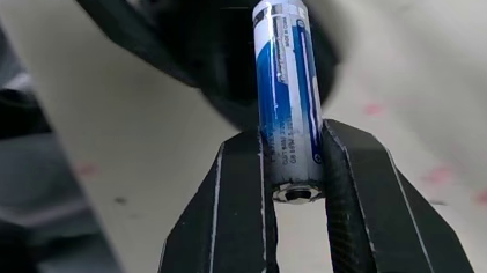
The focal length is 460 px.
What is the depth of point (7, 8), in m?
0.266
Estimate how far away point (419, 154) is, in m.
0.176
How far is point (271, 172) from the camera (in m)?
0.091
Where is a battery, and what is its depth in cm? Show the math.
Location: (289, 112)
Edges: (258, 101), (318, 96)
Apparent span = √((318 - 258)² + (101 - 96)²) = 60 px
True span ≈ 1.4 cm
Depth = focal length · true span / apparent span = 460 · 1.4 / 60 = 10.7 cm
